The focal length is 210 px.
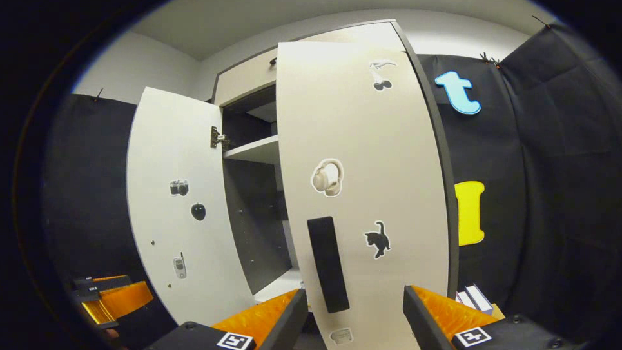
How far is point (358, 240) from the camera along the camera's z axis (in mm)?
286

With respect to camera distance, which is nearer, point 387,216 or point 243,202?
point 387,216

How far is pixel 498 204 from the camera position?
64.1 cm

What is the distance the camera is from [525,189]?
58.1 cm

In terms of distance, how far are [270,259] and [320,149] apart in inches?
18.91

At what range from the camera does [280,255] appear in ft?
2.17

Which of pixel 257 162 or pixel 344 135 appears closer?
pixel 344 135

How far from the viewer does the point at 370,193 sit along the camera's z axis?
29.5cm

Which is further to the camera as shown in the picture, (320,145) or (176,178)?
(176,178)

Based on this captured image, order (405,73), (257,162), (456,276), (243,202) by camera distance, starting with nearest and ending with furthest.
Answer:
(456,276) < (405,73) < (243,202) < (257,162)

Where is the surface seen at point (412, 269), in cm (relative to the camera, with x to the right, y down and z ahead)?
(16.6, 17.9, 28.1)

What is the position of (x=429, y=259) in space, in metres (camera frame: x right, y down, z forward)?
(0.199, 0.162, 0.282)

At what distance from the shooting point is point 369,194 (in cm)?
29.5

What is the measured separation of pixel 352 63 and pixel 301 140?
19.4cm

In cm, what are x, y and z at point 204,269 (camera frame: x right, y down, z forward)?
(-23.7, 21.2, 35.5)

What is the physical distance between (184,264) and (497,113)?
52.53 inches

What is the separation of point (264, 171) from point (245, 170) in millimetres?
105

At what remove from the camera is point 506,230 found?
0.60 m

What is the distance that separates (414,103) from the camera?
0.32 m

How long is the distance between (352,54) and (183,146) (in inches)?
15.30

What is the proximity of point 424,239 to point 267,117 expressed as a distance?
637 mm

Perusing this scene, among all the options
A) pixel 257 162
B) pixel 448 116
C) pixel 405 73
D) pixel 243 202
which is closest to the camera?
pixel 405 73

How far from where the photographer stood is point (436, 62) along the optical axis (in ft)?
2.68
